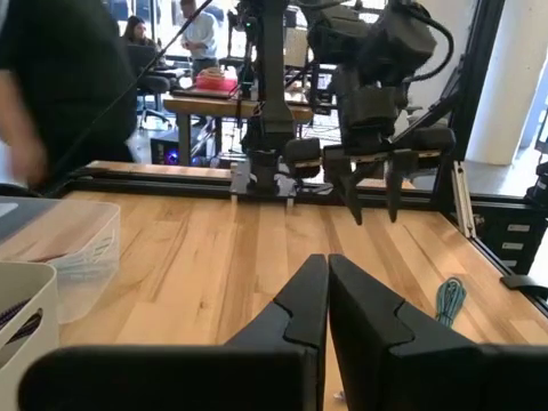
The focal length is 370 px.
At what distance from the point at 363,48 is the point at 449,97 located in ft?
1.083

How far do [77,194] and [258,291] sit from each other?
1.438 ft

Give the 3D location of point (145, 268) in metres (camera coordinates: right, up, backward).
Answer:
(-0.166, -0.082, -0.489)

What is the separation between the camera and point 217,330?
0.391 m

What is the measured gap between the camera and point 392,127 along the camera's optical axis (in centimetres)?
39.6

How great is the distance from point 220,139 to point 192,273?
2.486 m

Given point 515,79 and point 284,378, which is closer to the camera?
point 284,378

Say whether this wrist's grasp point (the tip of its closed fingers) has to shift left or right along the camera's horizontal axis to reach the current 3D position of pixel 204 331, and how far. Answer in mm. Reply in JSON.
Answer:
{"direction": "left", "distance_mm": 88}

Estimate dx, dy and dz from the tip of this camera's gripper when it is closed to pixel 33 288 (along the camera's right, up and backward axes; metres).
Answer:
(-0.234, -0.055, -0.236)

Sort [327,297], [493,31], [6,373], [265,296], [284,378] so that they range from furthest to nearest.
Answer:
[493,31]
[265,296]
[6,373]
[327,297]
[284,378]

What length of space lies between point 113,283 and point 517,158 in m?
4.327

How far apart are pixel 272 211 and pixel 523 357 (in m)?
0.645

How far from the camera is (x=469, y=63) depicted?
61.6 cm

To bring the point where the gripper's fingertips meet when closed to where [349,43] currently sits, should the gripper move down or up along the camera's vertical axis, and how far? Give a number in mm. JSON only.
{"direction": "up", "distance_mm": 200}

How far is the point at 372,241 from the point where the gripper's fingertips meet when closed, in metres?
0.507

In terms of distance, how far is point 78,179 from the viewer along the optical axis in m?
0.722

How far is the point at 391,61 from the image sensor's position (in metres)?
0.381

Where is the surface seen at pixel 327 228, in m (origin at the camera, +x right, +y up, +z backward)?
(0.091, -0.040, -0.630)

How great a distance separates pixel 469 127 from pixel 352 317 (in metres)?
0.693

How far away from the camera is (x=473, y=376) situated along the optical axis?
0.114ft

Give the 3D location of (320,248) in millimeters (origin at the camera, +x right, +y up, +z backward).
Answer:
(71, -66, -564)

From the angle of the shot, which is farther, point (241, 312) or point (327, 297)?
point (241, 312)

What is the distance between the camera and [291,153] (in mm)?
426

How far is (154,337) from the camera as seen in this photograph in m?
0.377

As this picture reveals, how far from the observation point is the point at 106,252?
44.0 cm

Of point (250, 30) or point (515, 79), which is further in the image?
point (515, 79)

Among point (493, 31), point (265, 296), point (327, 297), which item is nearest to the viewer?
point (327, 297)
